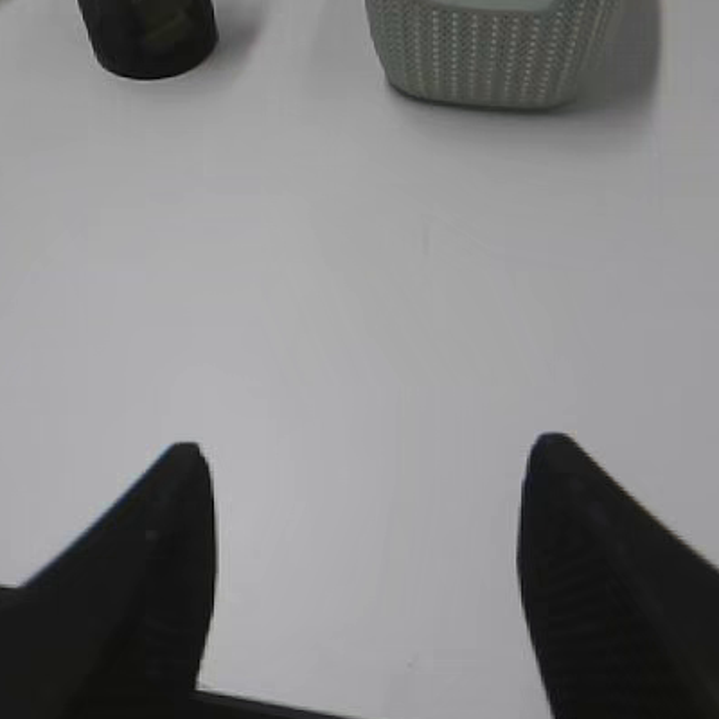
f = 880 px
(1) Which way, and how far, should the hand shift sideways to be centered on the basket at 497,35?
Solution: Right by 73 millimetres.
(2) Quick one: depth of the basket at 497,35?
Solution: 465 millimetres.
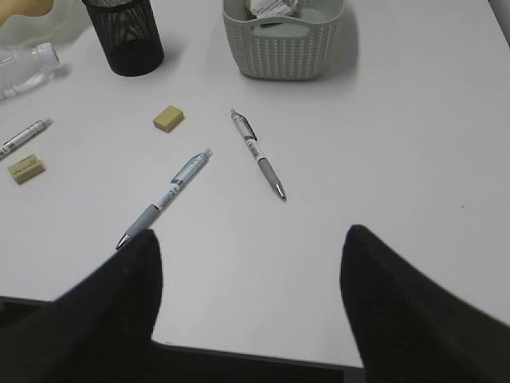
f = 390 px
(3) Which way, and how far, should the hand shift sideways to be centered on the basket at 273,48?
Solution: Right by 32 millimetres.
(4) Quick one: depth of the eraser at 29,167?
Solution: 431 millimetres.
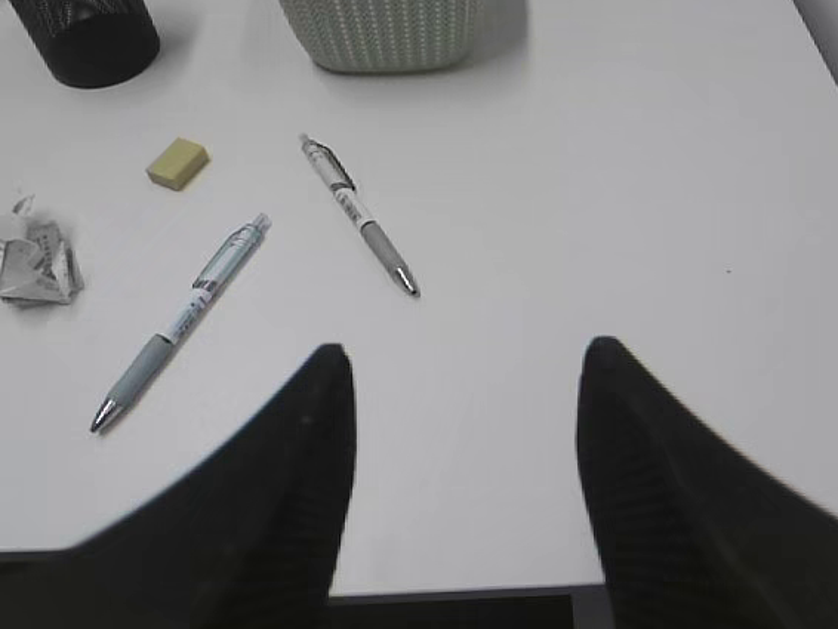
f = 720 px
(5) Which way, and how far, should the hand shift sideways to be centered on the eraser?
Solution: Left by 173 millimetres.
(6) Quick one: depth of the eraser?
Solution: 451 millimetres.
